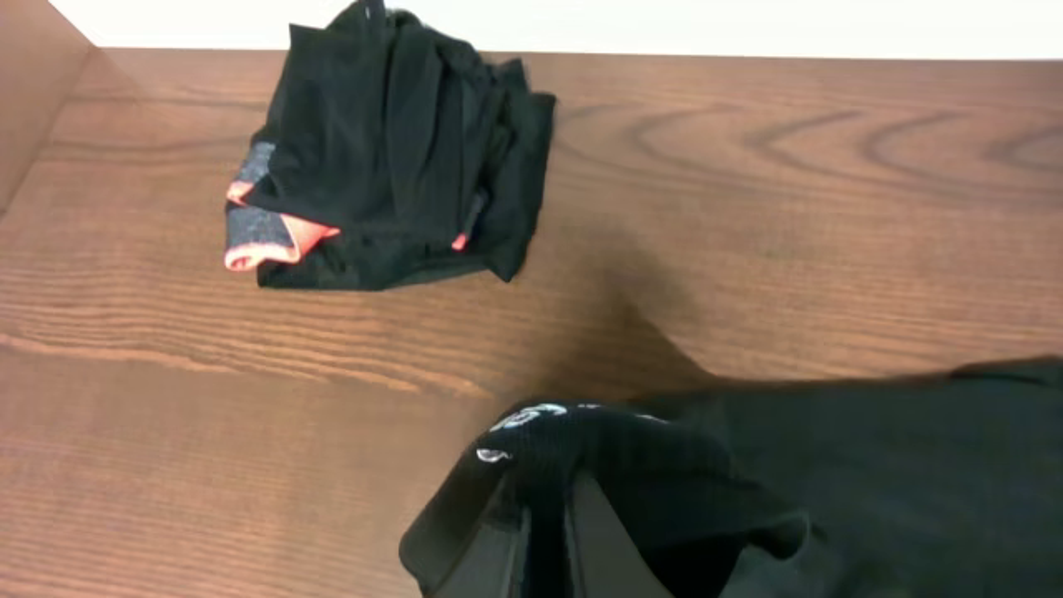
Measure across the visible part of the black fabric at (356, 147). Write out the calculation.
Actual size ≈ 22.7 cm
Opposite edges: (256, 134), (543, 173)
Size in pixels = sqrt((543 - 256)^2 + (173 - 134)^2) = 290 px
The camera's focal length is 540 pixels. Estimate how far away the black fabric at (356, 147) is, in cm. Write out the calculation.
Depth = focal length * actual size / size in pixels = 540 * 22.7 / 290 = 42.3 cm
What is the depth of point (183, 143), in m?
0.542
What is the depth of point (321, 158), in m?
0.381
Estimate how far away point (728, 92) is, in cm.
50.4
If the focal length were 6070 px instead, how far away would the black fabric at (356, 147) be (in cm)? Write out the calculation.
Depth = focal length * actual size / size in pixels = 6070 * 22.7 / 290 = 475.1 cm
